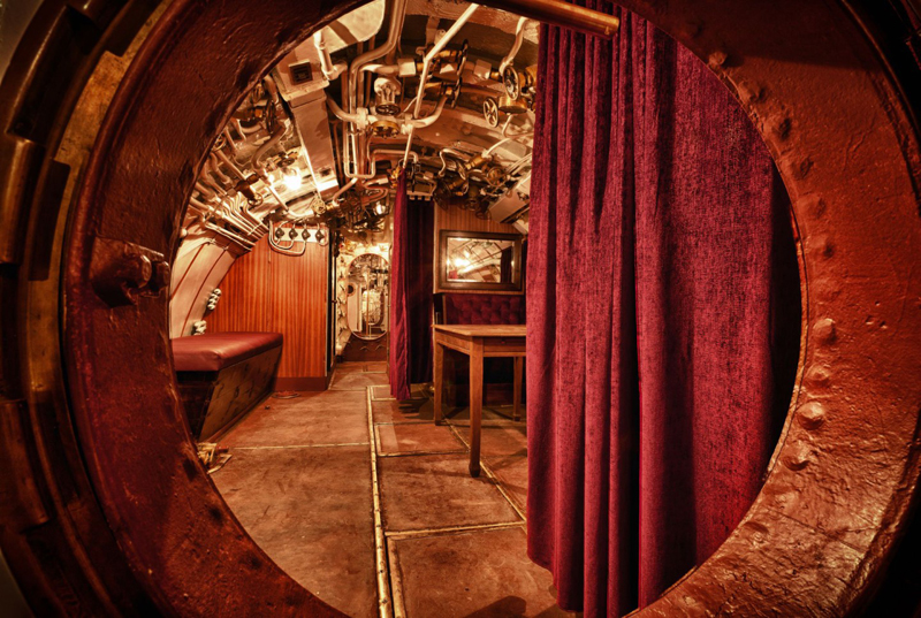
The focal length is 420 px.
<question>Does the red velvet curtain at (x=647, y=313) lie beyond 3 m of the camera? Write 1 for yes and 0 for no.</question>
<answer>0</answer>
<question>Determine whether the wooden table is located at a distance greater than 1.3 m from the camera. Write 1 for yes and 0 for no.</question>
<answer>1</answer>
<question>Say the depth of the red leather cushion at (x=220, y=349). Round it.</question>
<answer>2.7 m</answer>
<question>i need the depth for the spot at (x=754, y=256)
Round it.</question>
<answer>1.1 m</answer>
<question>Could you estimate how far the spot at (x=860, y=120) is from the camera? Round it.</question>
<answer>0.9 m</answer>
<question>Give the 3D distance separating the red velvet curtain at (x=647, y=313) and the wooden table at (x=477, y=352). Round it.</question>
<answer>1.4 m</answer>
